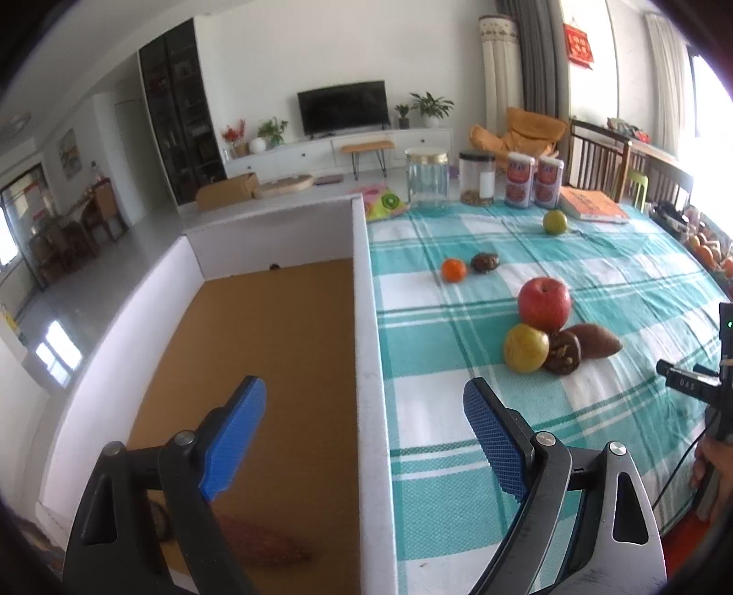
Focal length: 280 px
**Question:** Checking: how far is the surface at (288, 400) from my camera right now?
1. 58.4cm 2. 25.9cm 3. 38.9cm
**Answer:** 2. 25.9cm

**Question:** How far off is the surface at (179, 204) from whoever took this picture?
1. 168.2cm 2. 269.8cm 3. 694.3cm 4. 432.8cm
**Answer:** 2. 269.8cm

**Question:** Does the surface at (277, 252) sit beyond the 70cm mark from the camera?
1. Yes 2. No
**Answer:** 2. No

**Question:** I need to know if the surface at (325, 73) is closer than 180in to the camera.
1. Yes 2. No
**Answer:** 1. Yes

